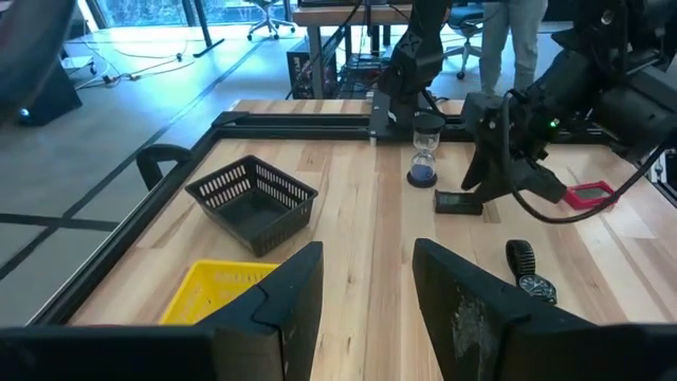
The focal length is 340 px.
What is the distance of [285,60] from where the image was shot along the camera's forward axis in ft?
12.407

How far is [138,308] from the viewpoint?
1.243ft

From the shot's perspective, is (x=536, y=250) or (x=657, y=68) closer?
(x=657, y=68)

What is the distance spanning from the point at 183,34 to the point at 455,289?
5.603 metres

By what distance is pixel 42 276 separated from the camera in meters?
1.549

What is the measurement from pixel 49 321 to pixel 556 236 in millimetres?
585

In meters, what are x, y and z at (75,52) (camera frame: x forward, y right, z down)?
(4.163, -3.260, -1.738)

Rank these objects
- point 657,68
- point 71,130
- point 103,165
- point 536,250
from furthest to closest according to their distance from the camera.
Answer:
point 71,130, point 103,165, point 536,250, point 657,68

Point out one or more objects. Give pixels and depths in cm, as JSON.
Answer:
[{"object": "small red rectangle", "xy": [589, 195], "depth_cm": 45.9}]

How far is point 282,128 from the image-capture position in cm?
66.9

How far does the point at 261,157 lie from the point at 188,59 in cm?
407.6

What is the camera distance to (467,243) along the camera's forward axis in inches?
16.72

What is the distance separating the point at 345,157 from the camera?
60.0 cm

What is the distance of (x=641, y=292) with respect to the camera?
1.164 ft

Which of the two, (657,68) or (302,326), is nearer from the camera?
(302,326)

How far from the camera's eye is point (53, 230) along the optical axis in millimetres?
1812

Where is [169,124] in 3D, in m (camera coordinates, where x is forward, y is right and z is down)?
(2.724, -1.368, -0.555)

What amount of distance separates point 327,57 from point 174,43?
3387 mm
